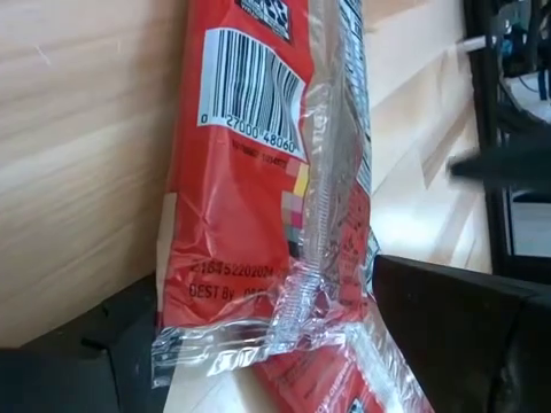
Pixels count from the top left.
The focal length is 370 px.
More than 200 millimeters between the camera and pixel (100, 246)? no
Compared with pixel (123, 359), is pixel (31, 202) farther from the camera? yes
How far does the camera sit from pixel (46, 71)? Around 92 millimeters.
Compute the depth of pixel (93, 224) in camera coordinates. I'd say 100 millimeters.
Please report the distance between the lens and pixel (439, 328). Close to 76 millimeters.
